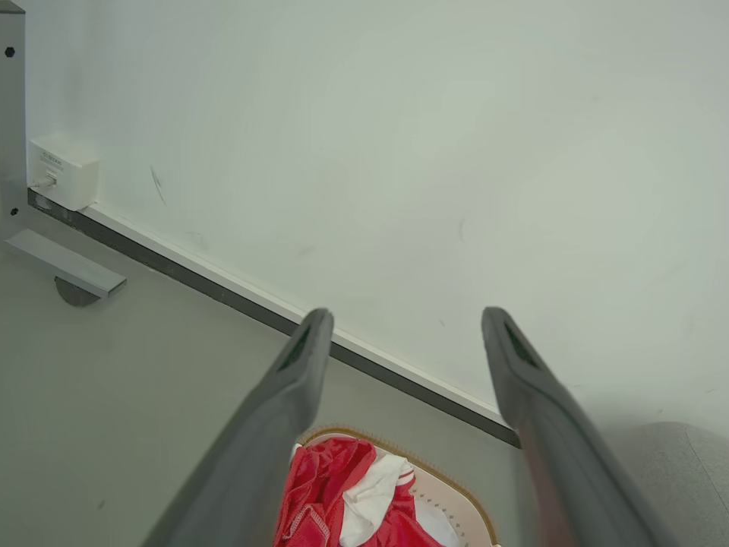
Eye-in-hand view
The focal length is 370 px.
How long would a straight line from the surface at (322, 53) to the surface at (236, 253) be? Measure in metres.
Approx. 0.365 m.

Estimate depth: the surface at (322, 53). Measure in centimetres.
Approx. 51.1 cm.

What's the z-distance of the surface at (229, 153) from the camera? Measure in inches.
Approx. 23.9 in.

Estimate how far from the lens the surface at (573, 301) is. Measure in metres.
Approx. 0.604 m.

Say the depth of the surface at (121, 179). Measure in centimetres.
Approx. 67.4 cm.

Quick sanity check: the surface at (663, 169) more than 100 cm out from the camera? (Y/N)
N.

